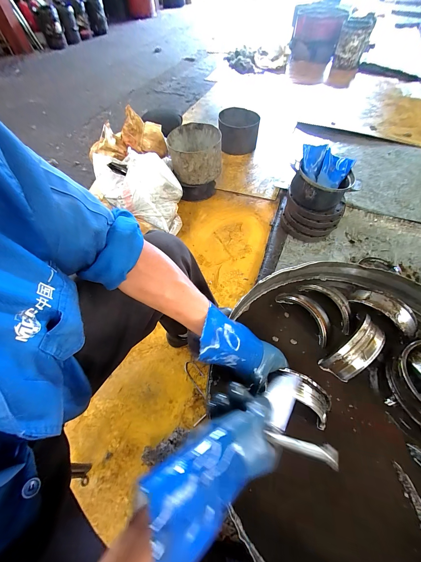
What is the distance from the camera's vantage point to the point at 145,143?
3.830 ft

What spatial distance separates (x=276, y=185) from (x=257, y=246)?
47.5 cm

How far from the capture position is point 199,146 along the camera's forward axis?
4.166 feet

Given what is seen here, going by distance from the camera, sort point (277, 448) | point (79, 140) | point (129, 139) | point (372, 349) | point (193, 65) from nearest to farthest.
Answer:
point (277, 448) < point (372, 349) < point (129, 139) < point (79, 140) < point (193, 65)

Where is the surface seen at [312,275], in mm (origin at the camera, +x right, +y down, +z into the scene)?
(265, -14, 572)

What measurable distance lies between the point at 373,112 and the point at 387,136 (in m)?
0.382

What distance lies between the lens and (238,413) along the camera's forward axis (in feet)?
0.866

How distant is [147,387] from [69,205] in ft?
2.282

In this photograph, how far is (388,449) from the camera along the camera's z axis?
38.2 cm

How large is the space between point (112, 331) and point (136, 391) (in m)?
0.439

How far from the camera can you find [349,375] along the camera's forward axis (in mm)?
444

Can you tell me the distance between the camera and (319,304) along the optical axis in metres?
0.550

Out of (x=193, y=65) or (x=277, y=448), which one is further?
(x=193, y=65)

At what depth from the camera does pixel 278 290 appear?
57.0 centimetres

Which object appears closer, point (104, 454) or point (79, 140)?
point (104, 454)

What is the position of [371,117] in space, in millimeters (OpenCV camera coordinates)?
(1290, -1308, 1770)

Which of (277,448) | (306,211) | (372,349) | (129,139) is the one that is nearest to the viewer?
(277,448)

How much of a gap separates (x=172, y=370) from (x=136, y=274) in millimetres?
573

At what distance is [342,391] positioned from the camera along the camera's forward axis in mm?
438

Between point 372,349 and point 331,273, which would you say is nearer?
point 372,349

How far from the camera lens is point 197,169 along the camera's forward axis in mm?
1139

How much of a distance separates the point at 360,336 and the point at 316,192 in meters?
0.657

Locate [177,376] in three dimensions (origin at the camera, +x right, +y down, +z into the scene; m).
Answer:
(-0.117, 0.342, 0.793)
